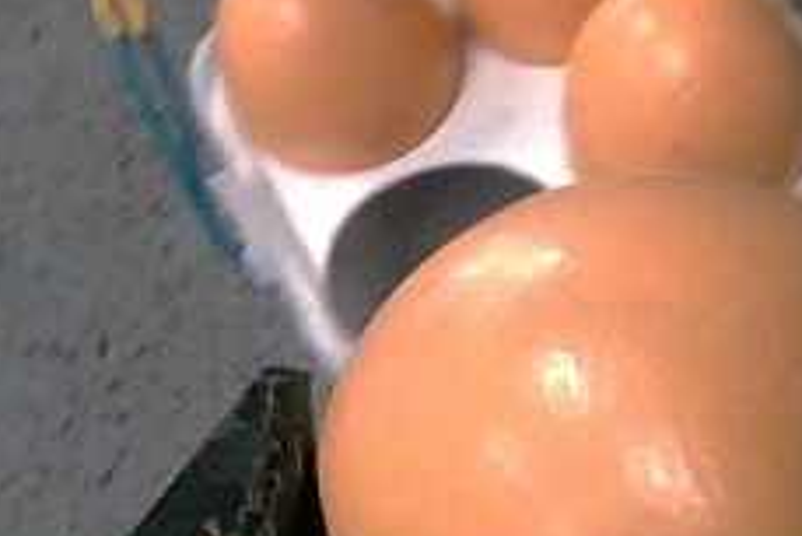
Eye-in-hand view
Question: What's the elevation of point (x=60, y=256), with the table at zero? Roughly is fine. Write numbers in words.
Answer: zero centimetres

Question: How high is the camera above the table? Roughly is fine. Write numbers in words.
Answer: twenty-two centimetres

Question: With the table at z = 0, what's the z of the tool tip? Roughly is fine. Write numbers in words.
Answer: thirteen centimetres

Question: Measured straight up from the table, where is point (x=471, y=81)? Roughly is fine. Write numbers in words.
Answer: three centimetres

